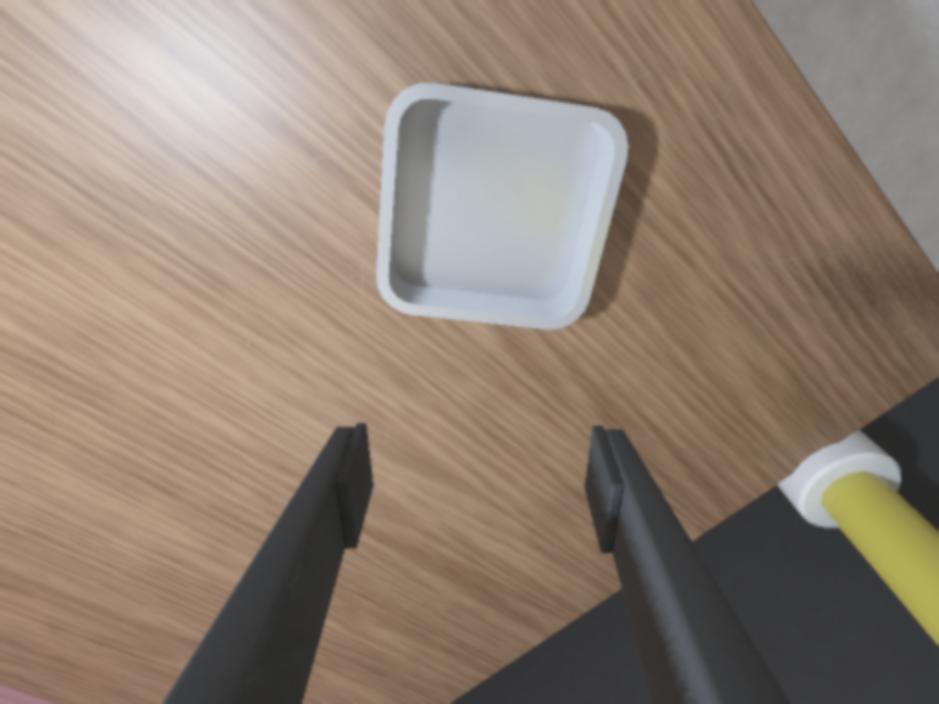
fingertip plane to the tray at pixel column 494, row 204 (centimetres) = 27.1
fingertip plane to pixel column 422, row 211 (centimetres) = 26.8
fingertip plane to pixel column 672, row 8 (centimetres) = 27.8
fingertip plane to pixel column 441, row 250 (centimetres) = 26.9
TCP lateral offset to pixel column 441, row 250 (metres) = left: 0.028
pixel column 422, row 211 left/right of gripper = left
